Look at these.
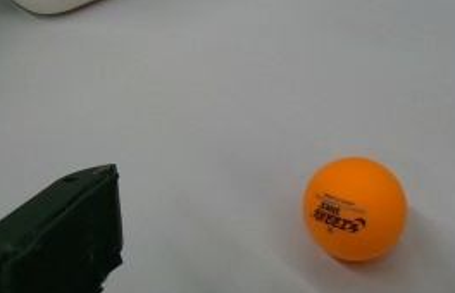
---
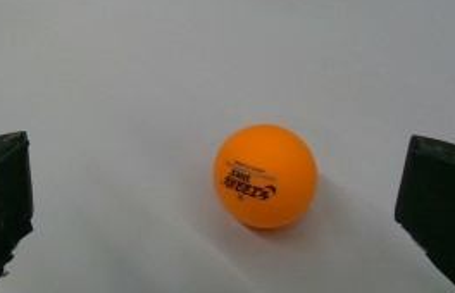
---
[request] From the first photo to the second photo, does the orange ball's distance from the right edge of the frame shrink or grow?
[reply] grow
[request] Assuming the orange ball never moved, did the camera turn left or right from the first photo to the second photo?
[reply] right
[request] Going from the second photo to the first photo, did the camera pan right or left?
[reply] left
